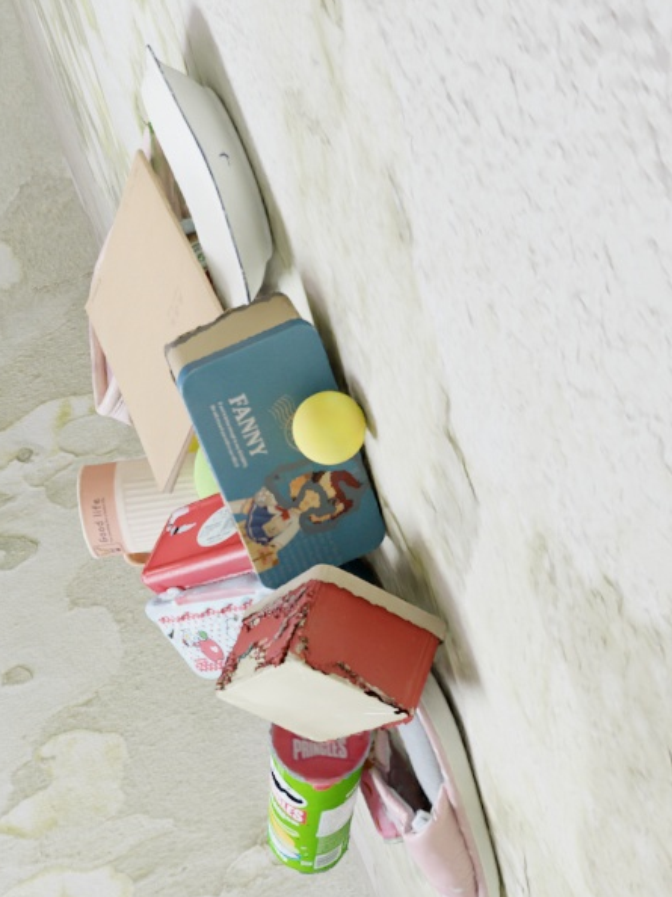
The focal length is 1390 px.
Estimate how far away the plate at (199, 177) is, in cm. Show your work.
Endpoints: (150, 46), (251, 302)
Actual span ≈ 16.9 cm
Apparent span = √((251 - 150)² + (302 - 46)²) = 275 px
Depth = focal length · actual span / apparent span = 1390 · 16.9 / 275 = 85.4 cm
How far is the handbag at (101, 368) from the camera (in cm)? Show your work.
Endpoints: (151, 129), (126, 424)
Actual span ≈ 24.0 cm
Apparent span = √((151 - 126)² + (424 - 129)²) = 296 px
Depth = focal length · actual span / apparent span = 1390 · 24.0 / 296 = 112.7 cm
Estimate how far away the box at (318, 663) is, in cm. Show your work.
Endpoints: (244, 617), (421, 697)
Actual span ≈ 11.5 cm
Apparent span = √((421 - 244)² + (697 - 617)²) = 194 px
Depth = focal length · actual span / apparent span = 1390 · 11.5 / 194 = 82.4 cm
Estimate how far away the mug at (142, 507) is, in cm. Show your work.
Endpoints: (77, 500), (196, 500)
Actual span ≈ 10.6 cm
Apparent span = 196 - 77 = 119 px
Depth = focal length · actual span / apparent span = 1390 · 10.6 / 119 = 123.8 cm
